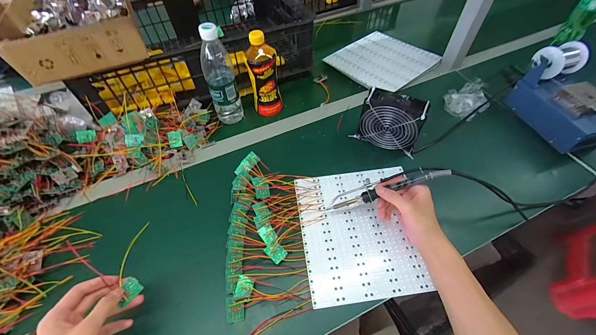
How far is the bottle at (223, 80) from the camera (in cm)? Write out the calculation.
Edge pixels: (204, 23), (234, 124)
True size ≈ 23.1 cm
Apparent size = √((234 − 204)² + (124 − 23)²) = 105 px
Focal length ≈ 260 px
Distance = focal length × true size / apparent size = 260 × 23.1 / 105 = 57.2 cm
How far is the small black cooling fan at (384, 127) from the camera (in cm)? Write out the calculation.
Edge pixels: (361, 109), (420, 130)
True size ≈ 13.0 cm
Apparent size = √((420 − 361)² + (130 − 109)²) = 63 px
Distance = focal length × true size / apparent size = 260 × 13.0 / 63 = 53.7 cm
